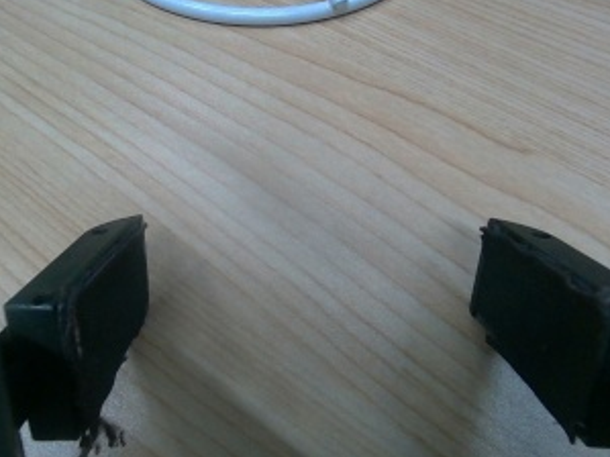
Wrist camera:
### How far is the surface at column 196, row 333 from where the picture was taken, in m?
0.108 meters

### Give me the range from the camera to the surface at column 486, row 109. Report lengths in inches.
5.6 inches

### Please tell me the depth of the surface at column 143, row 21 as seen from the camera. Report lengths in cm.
15.4 centimeters

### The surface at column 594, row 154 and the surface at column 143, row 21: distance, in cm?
15.2 centimeters

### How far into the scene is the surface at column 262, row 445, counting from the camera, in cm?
9.9 centimeters

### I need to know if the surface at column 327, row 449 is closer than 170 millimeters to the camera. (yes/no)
Yes

